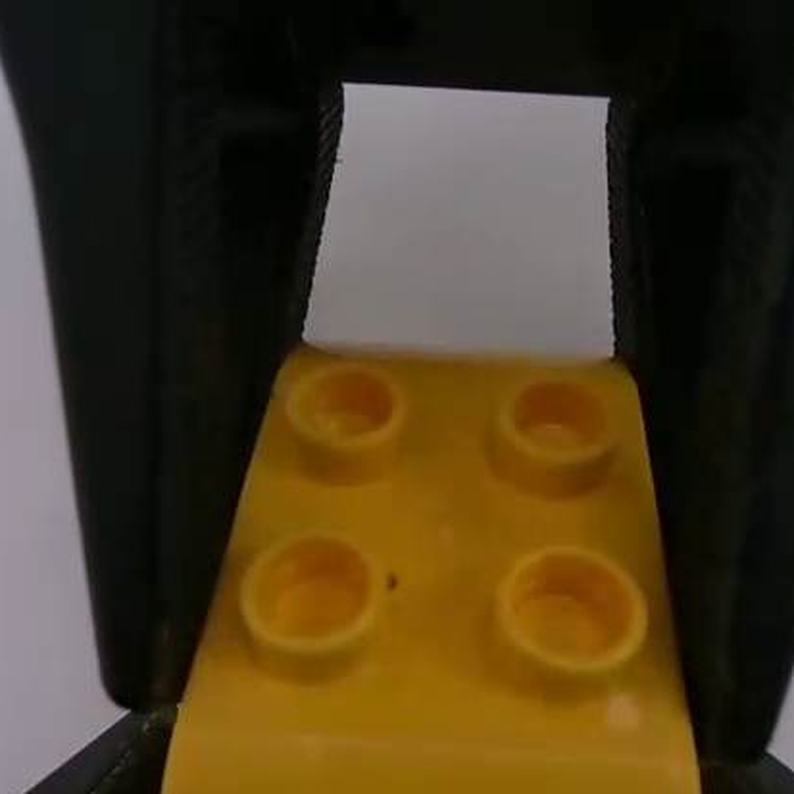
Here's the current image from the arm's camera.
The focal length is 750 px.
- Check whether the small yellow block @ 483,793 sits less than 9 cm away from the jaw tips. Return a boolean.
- true
